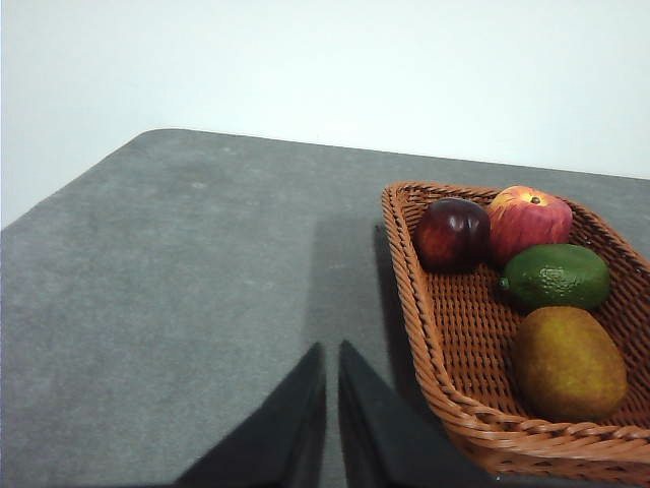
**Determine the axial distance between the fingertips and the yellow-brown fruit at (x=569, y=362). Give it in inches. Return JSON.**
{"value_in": 4.5}

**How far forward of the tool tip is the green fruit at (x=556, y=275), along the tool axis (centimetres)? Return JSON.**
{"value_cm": 20.2}

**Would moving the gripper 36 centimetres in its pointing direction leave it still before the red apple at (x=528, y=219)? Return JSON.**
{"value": false}

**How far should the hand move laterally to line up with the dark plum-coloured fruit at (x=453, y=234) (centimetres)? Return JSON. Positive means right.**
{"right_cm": 9.7}

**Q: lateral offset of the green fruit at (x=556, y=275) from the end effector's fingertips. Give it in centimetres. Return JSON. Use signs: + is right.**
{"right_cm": 16.0}

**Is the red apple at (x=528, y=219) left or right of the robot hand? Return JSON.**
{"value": "right"}

